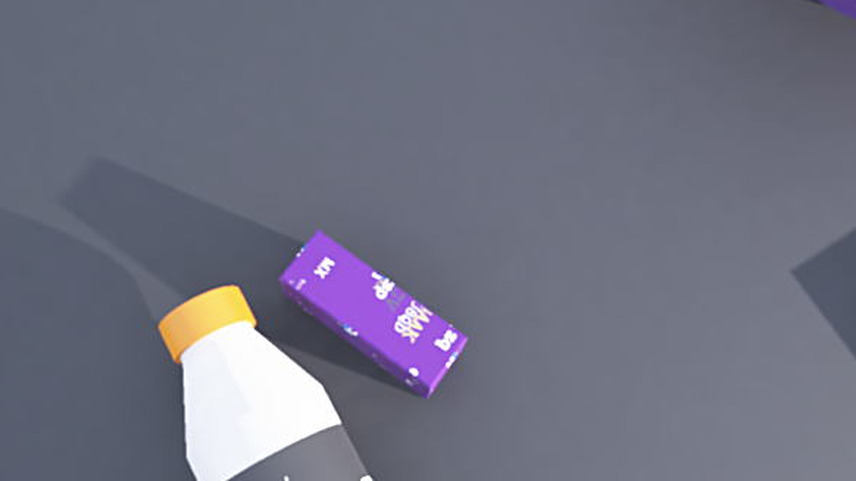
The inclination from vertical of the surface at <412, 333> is 90°.
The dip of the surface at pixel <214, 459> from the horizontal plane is 39°.
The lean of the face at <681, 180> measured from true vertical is 90°.
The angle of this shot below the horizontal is 74°.
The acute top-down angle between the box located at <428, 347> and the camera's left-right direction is 36°.
